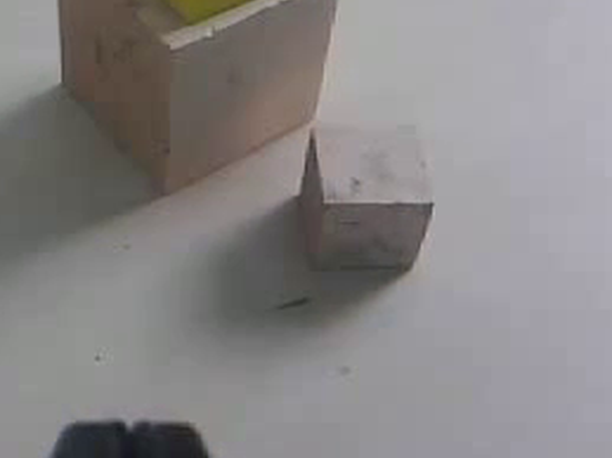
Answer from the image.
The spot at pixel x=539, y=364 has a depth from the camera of 17.3 inches.
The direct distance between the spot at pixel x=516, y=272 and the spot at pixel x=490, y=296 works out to 0.6 inches.
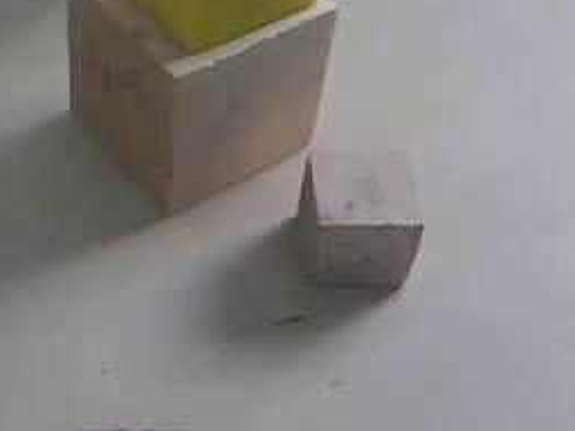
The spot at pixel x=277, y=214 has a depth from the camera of 18.8 inches.
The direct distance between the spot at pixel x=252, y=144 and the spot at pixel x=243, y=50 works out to 2.3 inches.
